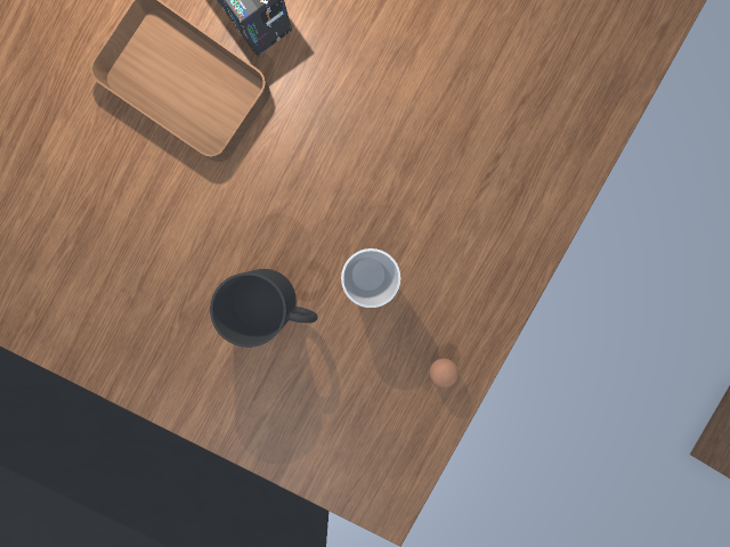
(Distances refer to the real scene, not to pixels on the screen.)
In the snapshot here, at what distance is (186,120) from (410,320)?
421mm

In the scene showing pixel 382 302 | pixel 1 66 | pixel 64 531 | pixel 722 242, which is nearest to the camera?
pixel 382 302

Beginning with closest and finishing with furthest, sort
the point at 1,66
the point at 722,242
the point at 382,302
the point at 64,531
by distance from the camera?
the point at 382,302, the point at 1,66, the point at 64,531, the point at 722,242

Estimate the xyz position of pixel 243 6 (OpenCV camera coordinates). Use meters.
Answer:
(-0.143, -0.314, 0.513)

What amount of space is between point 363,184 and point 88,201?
0.384m

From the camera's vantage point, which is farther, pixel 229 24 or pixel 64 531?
pixel 64 531

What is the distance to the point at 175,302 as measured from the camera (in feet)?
2.037

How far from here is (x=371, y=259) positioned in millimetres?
623

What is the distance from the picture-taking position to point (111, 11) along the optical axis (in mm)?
596

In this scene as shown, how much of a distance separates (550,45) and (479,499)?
149.1 centimetres

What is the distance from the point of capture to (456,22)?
2.010 ft

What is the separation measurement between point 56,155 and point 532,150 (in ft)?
2.188

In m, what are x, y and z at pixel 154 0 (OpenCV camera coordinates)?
(-0.274, -0.356, 0.569)

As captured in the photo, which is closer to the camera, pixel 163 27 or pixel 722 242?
pixel 163 27

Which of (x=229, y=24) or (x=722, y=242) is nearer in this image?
(x=229, y=24)

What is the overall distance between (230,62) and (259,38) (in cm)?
5.9

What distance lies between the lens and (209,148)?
60.7 cm

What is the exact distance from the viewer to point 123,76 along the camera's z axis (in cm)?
59.8

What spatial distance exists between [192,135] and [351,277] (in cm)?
29.7

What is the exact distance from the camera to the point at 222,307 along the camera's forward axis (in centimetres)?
56.7

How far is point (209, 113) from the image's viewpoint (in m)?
0.605

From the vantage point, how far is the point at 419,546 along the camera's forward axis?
1572mm

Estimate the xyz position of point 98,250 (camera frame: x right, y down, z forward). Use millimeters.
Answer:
(-374, -33, 613)
